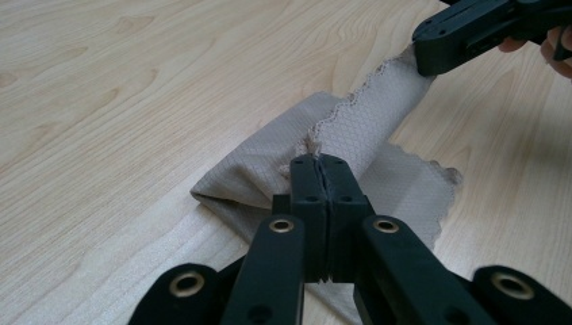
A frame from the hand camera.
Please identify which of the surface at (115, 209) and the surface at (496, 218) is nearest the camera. The surface at (115, 209).
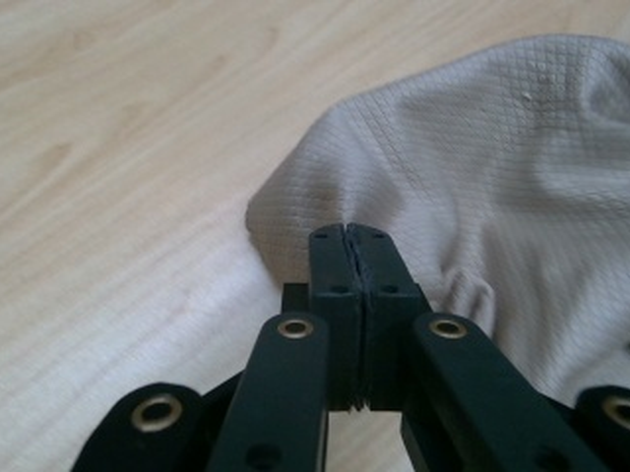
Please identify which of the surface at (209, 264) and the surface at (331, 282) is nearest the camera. The surface at (331, 282).
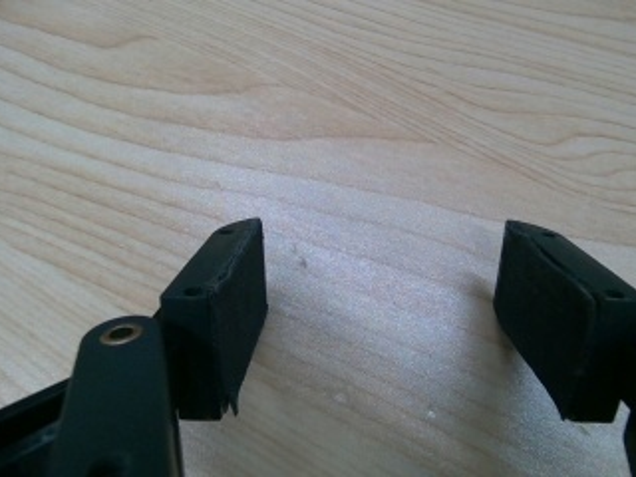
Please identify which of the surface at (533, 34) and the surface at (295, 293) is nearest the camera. The surface at (295, 293).
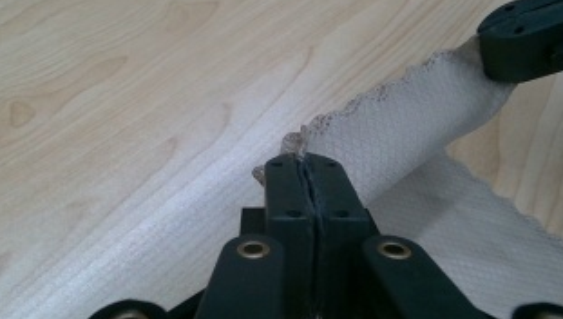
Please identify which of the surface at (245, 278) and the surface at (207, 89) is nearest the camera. The surface at (245, 278).
